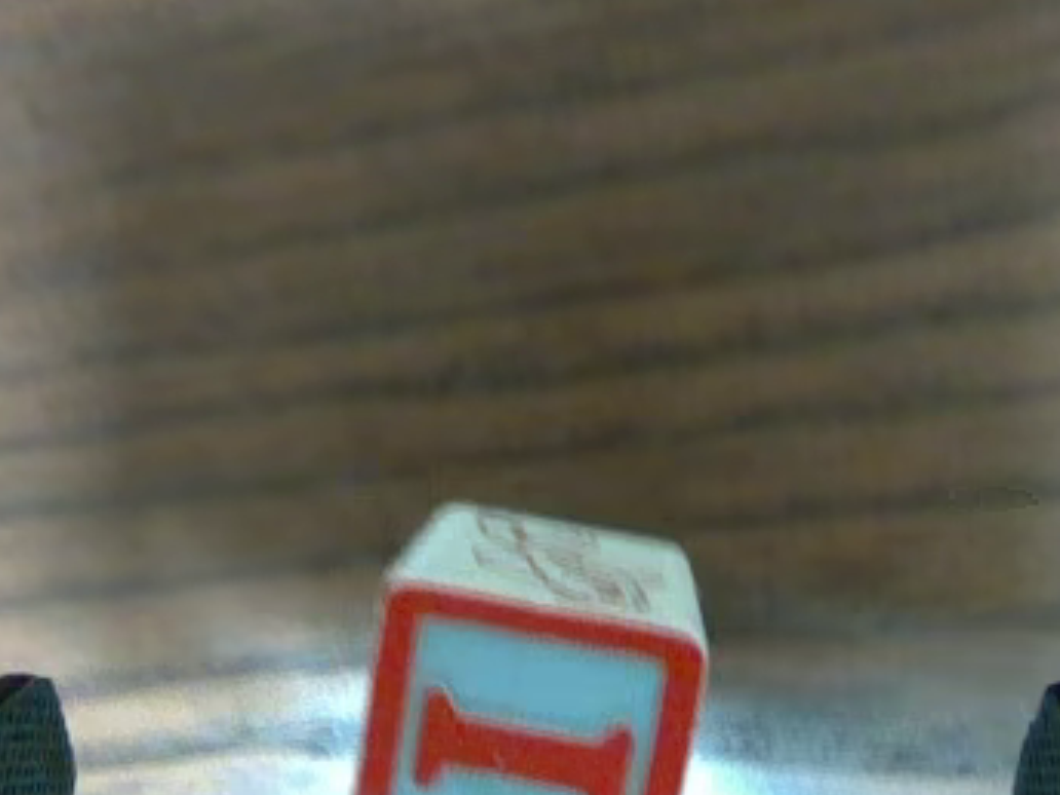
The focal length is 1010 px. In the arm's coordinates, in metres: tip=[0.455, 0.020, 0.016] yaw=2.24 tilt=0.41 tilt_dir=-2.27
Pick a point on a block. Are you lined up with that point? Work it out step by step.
Block: pixel (537, 691)
Spot straight below the gripper: (525, 734)
Error right in the image ≈ 0.001 m
Error up in the image ≈ 0.007 m
Image right, in the arm's axes = (cos(yaw), sin(yaw)) = (cos(2.24), sin(2.24)) = (-0.620, 0.784)
Image up, in the arm's axes = (-sin(yaw), cos(yaw)) = (-0.784, -0.620)
Move = error right × image right + error up × image up = 0.001 × (-0.620, 0.784) + 0.007 × (-0.784, -0.620) = (-0.006, -0.004) m
New position = tip + move = (0.455, 0.020) + (-0.006, -0.004) = (0.449, 0.016) m
Distance to move = √((-0.006)² + (-0.004)²) = 0.007 m
Lined up (within 0.02 m)? 0.007 < 0.02, so yes
